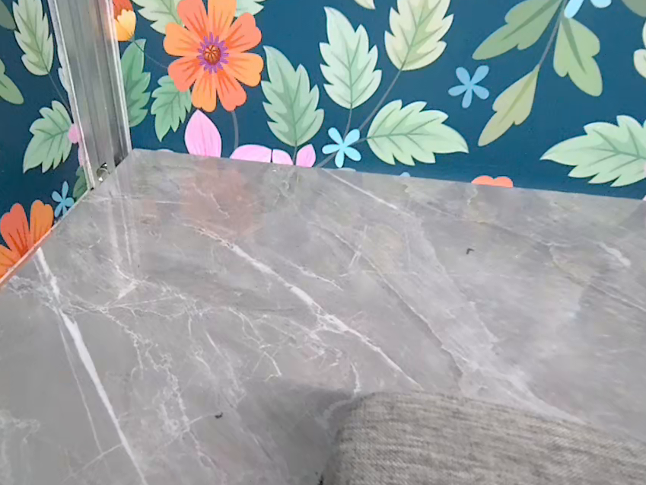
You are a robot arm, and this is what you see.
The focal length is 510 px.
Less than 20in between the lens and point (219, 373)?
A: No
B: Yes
B
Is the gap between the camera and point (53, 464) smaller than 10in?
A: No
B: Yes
B
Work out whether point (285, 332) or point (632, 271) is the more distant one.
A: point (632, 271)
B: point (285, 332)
A
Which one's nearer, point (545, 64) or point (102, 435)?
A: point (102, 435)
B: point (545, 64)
A
